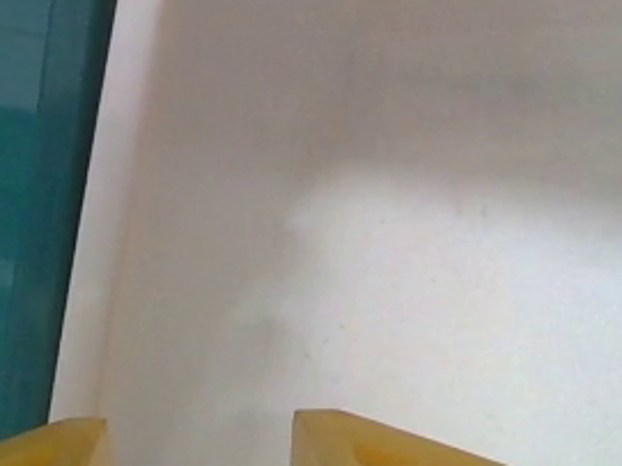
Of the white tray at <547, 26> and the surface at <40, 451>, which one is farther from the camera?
the white tray at <547, 26>

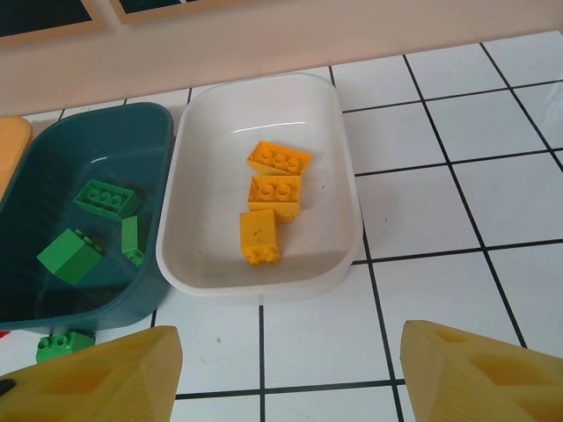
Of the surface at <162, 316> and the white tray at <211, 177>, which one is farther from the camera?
the white tray at <211, 177>

